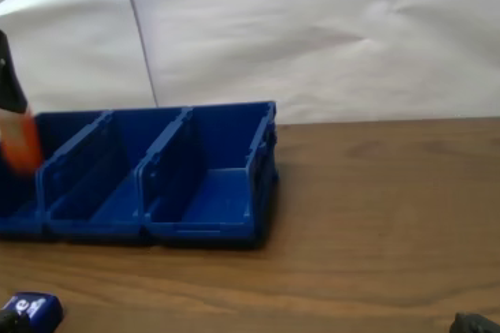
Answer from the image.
Looking down the gripper's axis, the fingertips are behind the blue tray at pixel 155,174 by 28 cm.
The left/right gap between the gripper fingers and the blue tray at pixel 155,174 measures 9 cm left.
